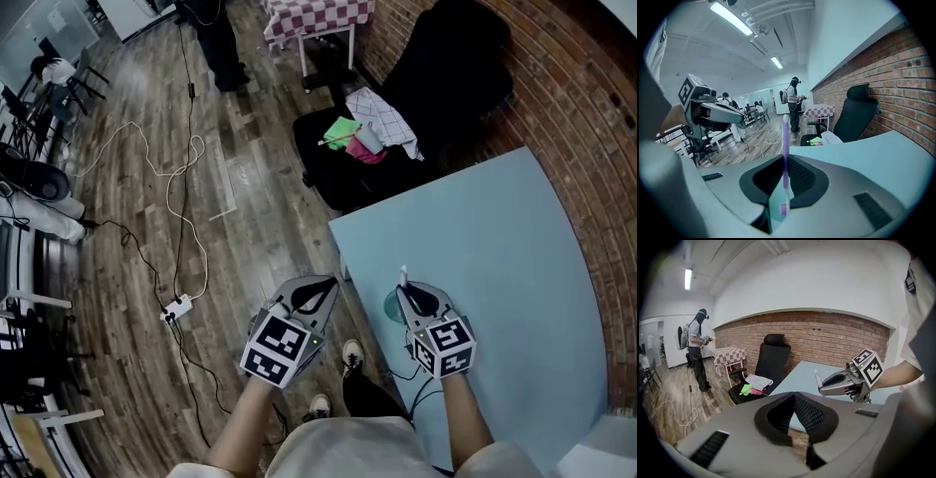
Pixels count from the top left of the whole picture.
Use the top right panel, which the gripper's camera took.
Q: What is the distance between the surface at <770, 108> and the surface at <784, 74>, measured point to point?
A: 2.5m
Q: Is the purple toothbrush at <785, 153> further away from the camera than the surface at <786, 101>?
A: no
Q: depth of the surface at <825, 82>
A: 1.5m
